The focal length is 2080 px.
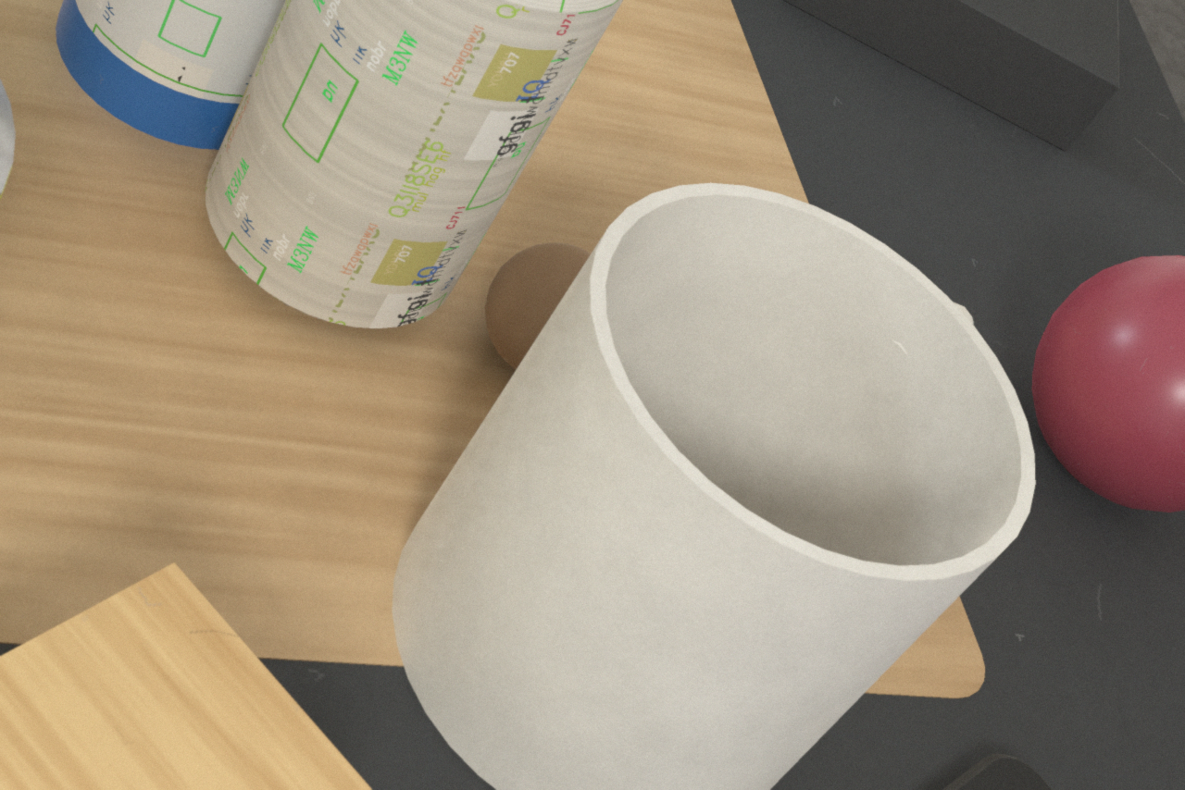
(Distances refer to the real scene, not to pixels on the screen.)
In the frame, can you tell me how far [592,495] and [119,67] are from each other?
0.175 m

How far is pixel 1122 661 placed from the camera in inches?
19.87

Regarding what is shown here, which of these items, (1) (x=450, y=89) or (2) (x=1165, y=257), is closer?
(1) (x=450, y=89)

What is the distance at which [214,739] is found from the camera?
0.311 meters

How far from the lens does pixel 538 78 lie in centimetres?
40.8

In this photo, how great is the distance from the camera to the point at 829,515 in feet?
1.424

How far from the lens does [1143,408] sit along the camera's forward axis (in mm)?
500

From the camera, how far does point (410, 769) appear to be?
1.288 feet

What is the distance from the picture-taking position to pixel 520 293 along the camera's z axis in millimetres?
456

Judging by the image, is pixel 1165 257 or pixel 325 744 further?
pixel 1165 257

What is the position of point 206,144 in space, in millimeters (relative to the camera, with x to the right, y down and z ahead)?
(-88, -57, 476)

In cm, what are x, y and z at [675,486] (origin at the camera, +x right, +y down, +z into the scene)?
(1.4, 1.5, 34.0)

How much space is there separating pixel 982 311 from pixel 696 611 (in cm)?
24.7

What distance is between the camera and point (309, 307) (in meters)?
0.447

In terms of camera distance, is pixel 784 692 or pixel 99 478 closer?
pixel 784 692

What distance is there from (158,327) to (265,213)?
1.29 inches

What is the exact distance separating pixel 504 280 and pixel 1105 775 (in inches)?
7.01
